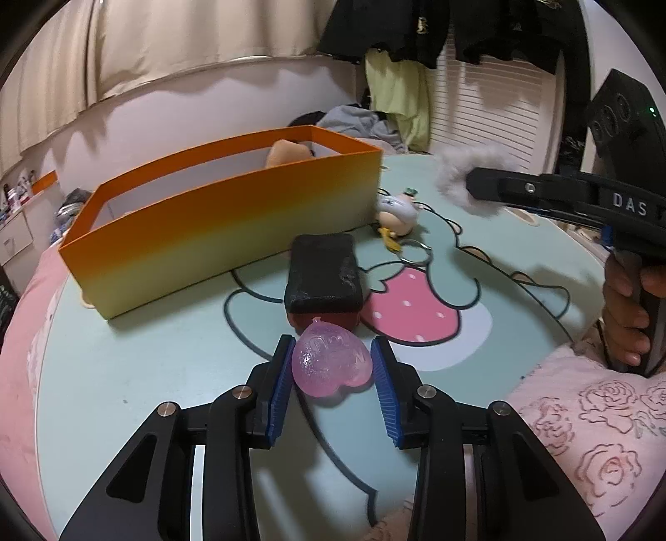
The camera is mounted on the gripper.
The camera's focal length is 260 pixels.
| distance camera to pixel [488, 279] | 17.2 centimeters. |
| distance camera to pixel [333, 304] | 11.7 centimeters. |
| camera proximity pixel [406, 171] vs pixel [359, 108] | Pixel [406, 171]. |
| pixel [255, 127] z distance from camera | 117.8 centimeters. |
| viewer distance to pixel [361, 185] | 19.3 centimeters. |
